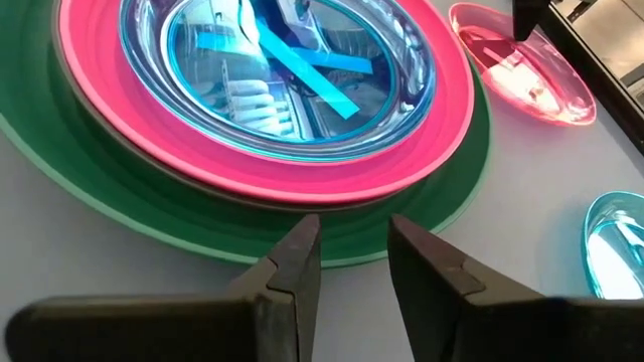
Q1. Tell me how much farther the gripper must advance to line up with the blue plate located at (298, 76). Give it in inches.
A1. 2.6 in

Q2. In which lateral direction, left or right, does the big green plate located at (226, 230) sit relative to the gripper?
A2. Left

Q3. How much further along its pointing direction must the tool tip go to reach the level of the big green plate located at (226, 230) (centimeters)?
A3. 0.7 cm

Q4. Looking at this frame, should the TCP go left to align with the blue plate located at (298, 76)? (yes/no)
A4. Yes

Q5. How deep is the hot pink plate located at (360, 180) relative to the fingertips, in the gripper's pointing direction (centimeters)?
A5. 2.5 cm

